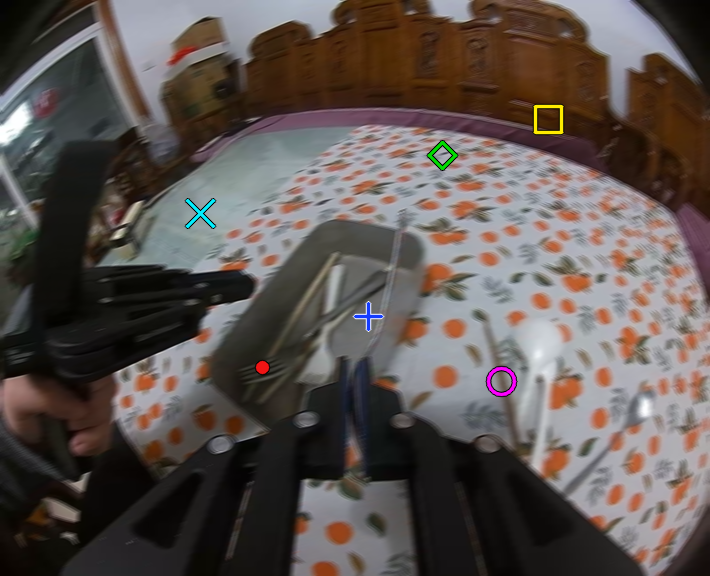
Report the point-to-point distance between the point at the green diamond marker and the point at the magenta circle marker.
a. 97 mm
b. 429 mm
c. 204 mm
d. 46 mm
b. 429 mm
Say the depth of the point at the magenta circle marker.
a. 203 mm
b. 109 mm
a. 203 mm
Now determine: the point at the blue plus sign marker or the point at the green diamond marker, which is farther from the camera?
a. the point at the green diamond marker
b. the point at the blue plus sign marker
a. the point at the green diamond marker
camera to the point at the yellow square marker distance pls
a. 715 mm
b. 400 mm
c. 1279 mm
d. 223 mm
a. 715 mm
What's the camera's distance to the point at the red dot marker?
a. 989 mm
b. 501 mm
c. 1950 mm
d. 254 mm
d. 254 mm
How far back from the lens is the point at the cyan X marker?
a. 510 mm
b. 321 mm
a. 510 mm
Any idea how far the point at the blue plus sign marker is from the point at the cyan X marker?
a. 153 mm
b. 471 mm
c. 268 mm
b. 471 mm
